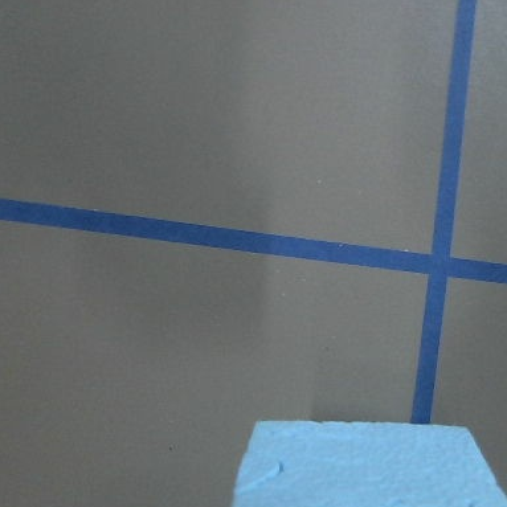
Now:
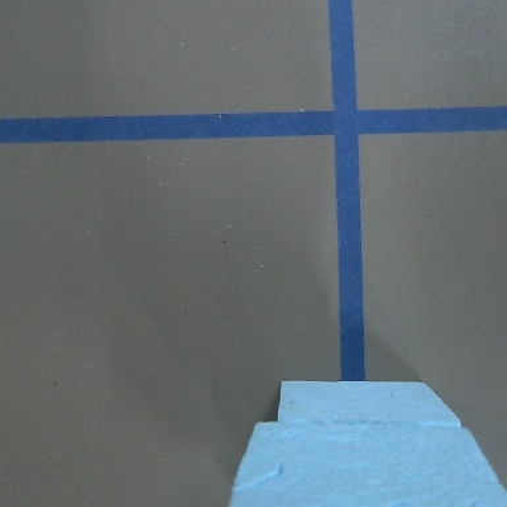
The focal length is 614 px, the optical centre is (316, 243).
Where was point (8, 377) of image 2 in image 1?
[131, 437]
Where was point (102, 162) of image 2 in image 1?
[238, 268]
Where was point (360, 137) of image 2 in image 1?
[449, 279]
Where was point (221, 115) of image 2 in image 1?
[341, 244]
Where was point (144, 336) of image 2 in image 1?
[250, 417]
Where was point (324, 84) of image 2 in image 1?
[427, 231]
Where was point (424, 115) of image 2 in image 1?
[500, 269]
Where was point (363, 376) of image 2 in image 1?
hidden
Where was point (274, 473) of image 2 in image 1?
moved
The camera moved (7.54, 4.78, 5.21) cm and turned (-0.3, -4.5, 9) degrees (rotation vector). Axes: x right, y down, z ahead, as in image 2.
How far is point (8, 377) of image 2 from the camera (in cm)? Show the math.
Same point in image 1: (131, 437)
Lens distortion: small
Without the rotation = (131, 437) rotated by (0.3, 4.5, -9) degrees = (214, 452)
Disparity in x = 214 - 8 = 206 px
Pixels from centre = 214 - 316 = -102 px
Depth = (focal length · move right - pixels from centre · move ahead) / disparity = (614 · 7.54 - (-102) · 5.21) / 206 = (4629.56 - (-531.42)) / 206 = 5160.98 / 206 = 25.1 cm
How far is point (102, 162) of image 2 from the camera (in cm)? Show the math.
Same point in image 1: (238, 268)
Lens distortion: small
Without the rotation = (238, 268) rotated by (0.3, 4.5, -9) degrees = (291, 273)
Disparity in x = 291 - 102 = 189 px
Pixels from centre = 291 - 316 = -25 px
Depth = (focal length · move right - pixels from centre · move ahead) / disparity = (614 · 7.54 - (-25) · 5.21) / 189 = (4629.56 - (-130.25)) / 189 = 4759.81 / 189 = 25.2 cm
